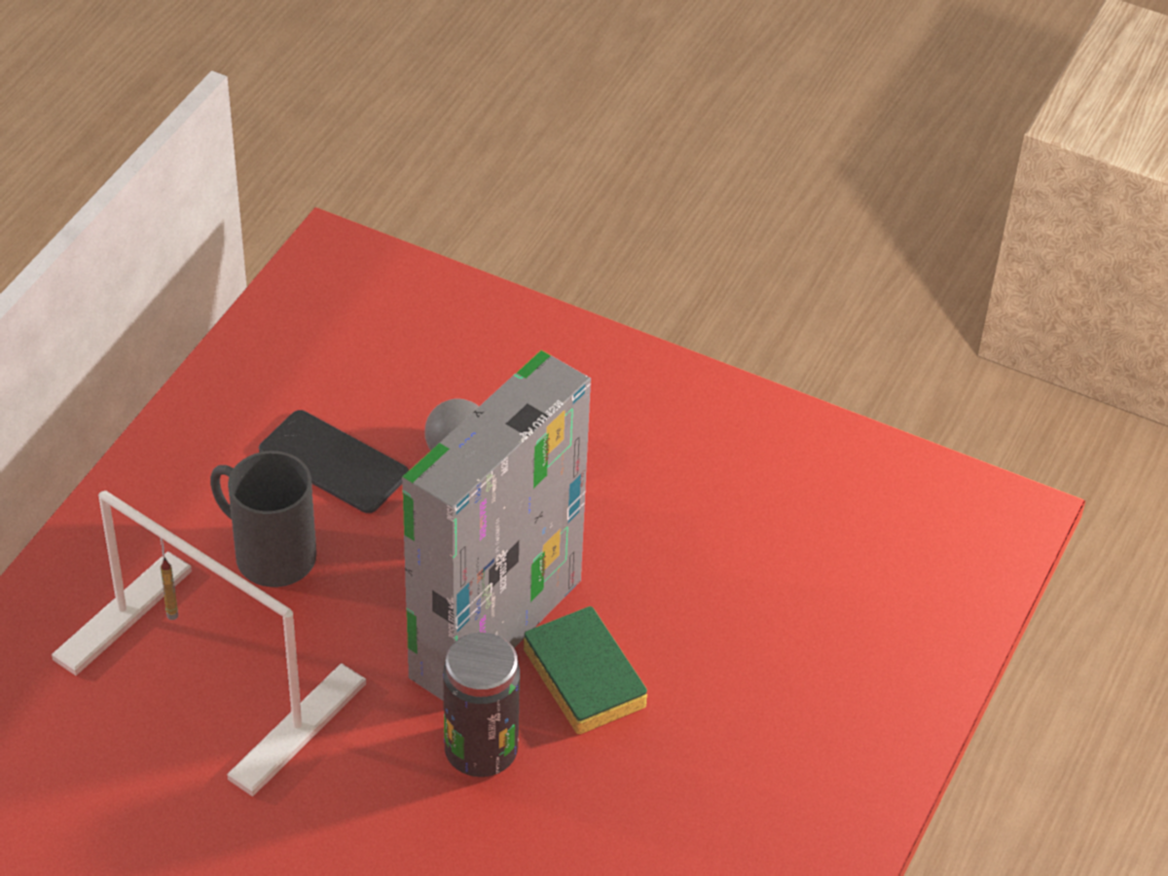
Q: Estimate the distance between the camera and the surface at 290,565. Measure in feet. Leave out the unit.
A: 8.2
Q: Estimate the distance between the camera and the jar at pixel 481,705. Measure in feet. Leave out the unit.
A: 7.5
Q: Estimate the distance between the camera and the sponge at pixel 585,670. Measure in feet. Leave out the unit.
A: 8.0
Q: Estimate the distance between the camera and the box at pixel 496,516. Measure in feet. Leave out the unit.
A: 7.5
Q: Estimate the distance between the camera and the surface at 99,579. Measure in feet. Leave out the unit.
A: 8.2
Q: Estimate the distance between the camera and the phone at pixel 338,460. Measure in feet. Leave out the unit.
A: 8.6
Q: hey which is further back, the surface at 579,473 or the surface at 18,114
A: surface at 18,114
